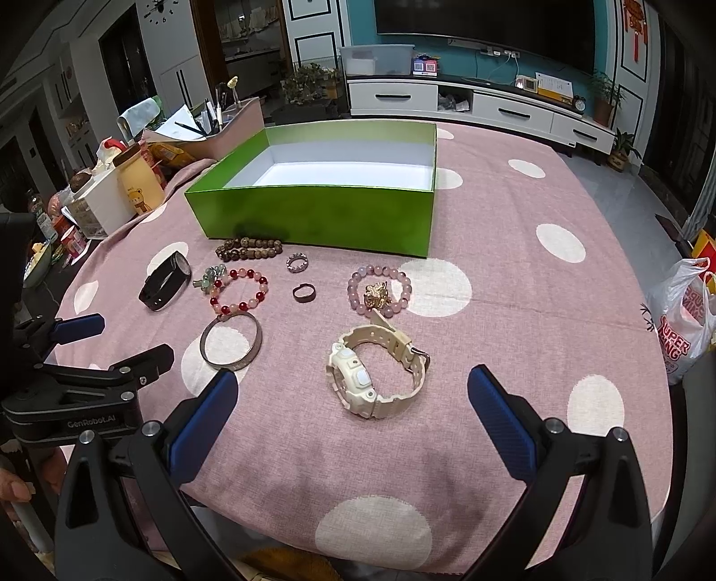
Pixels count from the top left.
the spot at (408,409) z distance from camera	17.4 cm
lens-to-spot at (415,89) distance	141.7 cm
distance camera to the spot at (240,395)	18.9 cm
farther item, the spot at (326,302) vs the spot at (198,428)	the spot at (326,302)
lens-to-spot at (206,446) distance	7.4 cm
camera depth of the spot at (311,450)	16.1 cm
